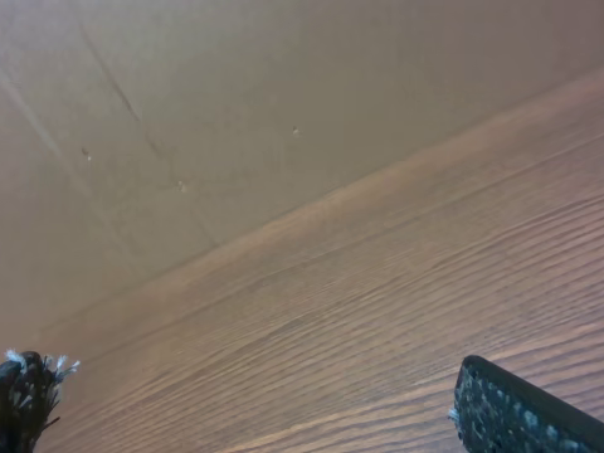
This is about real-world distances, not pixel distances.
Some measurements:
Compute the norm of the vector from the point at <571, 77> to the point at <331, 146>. Approx. 33.6 cm
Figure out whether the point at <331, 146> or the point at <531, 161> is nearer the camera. The point at <531, 161>
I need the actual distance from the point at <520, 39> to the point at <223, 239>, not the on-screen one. Approx. 50.4 cm
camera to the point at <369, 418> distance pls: Approx. 28.9 cm
